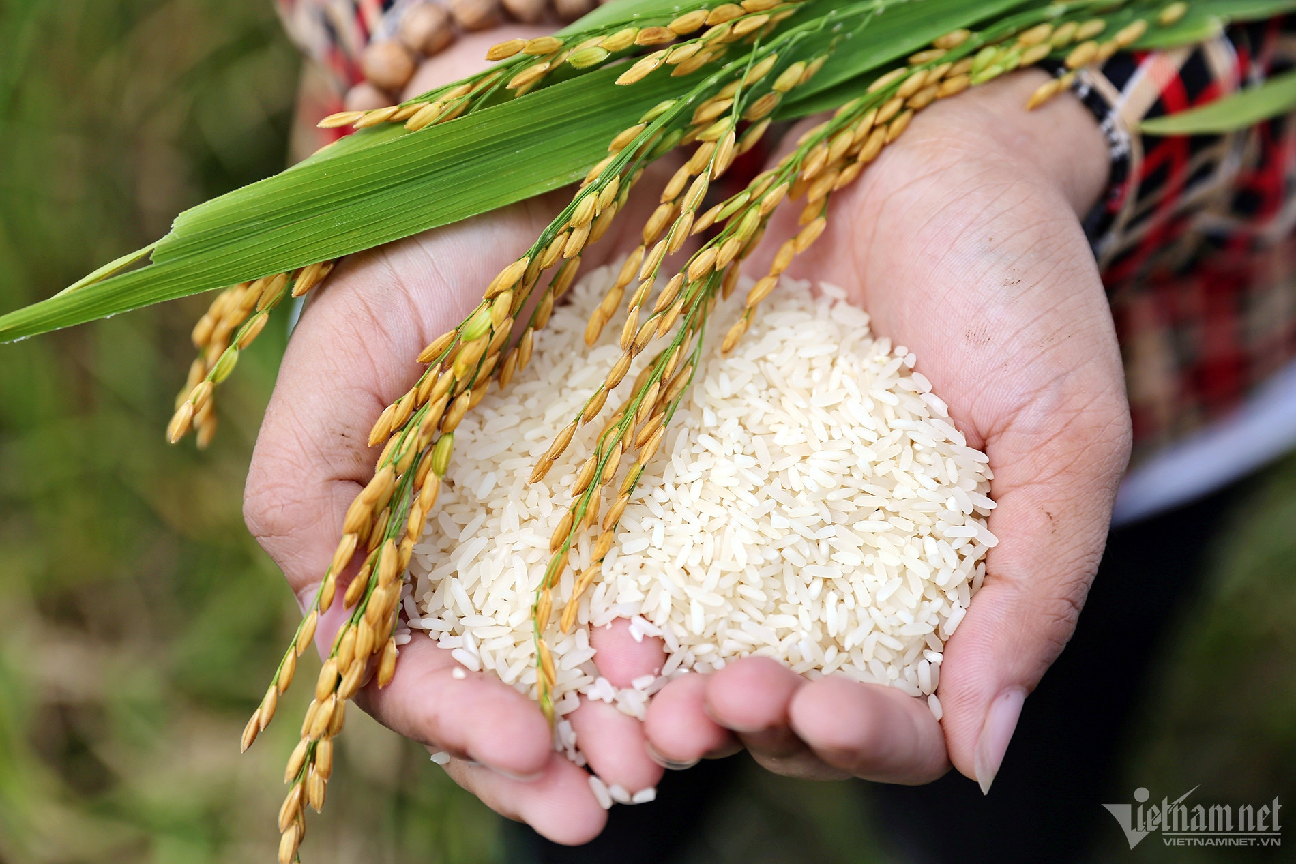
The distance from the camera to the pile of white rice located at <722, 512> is 18cm.
